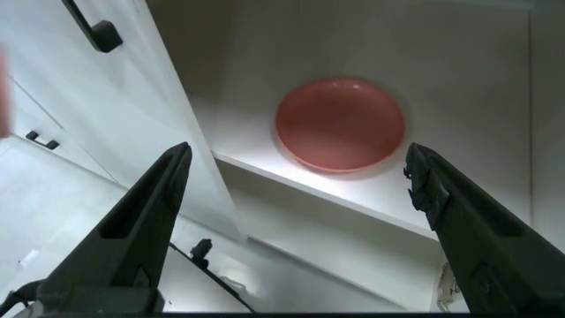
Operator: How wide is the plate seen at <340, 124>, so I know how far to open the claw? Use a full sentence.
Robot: The width across the plate seen at <340, 124> works out to 16 cm.
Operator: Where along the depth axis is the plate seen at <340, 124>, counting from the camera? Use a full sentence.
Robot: Looking through the camera, the plate seen at <340, 124> is about 38 cm away.
